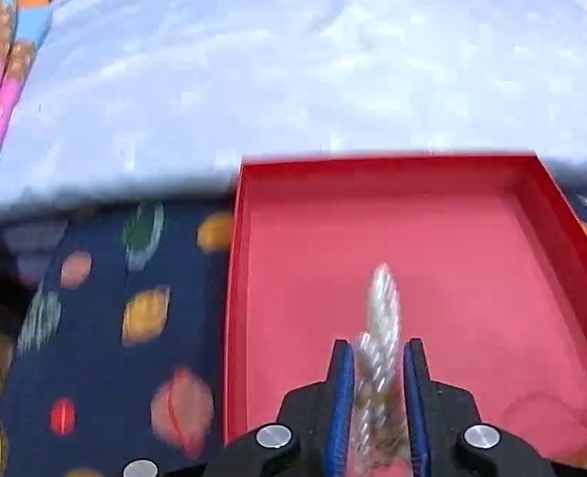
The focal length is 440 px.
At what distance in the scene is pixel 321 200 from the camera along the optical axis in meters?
0.35

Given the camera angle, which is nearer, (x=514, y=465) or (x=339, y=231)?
(x=514, y=465)

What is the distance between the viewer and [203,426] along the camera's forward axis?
9.59 inches

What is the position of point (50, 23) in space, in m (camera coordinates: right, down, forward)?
(-0.430, -0.353, 0.603)

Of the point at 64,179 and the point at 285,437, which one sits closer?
the point at 285,437

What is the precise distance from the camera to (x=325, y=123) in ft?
1.24

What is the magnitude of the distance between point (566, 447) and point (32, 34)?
2.558 ft

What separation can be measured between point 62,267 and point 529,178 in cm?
40.1

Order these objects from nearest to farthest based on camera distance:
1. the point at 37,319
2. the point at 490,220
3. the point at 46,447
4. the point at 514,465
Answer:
the point at 514,465 → the point at 46,447 → the point at 37,319 → the point at 490,220

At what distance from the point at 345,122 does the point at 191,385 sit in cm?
25.1

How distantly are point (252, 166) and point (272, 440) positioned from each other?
0.890ft

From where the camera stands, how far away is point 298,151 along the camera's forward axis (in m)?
0.35

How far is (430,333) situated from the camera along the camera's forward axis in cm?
27.5

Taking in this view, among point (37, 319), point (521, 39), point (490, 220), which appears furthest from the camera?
point (521, 39)

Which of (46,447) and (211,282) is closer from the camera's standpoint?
(46,447)

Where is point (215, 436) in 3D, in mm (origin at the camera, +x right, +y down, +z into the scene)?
(-49, 115, 239)

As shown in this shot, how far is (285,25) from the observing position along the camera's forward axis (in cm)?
53.5

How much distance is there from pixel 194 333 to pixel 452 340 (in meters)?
0.17

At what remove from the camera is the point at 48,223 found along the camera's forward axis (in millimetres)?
379

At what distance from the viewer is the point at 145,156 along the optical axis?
1.175 feet

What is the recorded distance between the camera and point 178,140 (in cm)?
37.0

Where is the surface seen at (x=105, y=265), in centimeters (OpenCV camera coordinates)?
(-15.4, 2.1, 33.6)

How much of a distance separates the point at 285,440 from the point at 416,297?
0.24 meters
